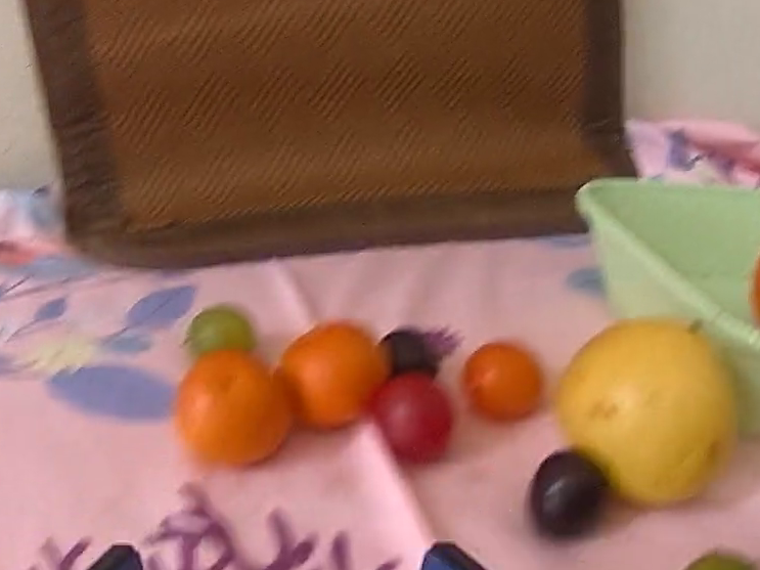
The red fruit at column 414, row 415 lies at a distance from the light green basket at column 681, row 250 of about 22.0 centimetres.
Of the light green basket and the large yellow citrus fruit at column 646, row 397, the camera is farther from the light green basket.
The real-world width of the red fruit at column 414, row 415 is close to 2.5 centimetres.
